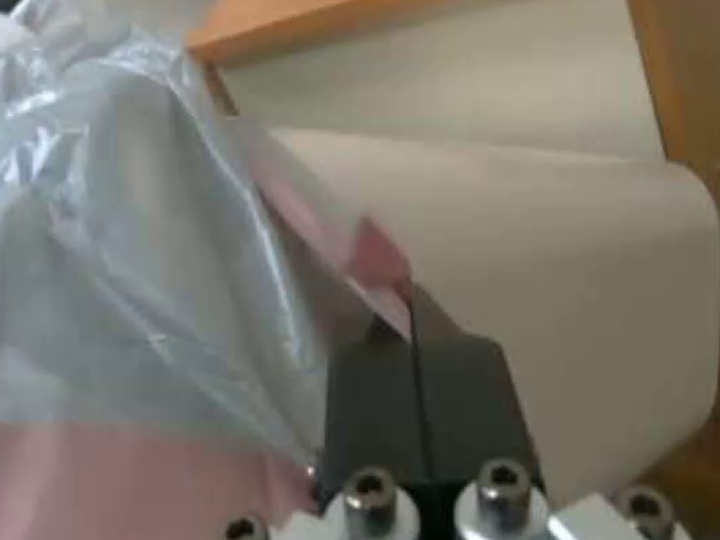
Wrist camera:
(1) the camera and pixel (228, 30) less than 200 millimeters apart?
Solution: No
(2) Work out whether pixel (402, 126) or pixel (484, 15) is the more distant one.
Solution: pixel (402, 126)
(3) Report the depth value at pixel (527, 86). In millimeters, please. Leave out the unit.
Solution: 396
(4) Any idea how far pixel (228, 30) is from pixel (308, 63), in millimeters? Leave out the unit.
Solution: 75
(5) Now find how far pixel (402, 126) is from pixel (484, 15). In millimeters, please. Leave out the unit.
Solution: 110
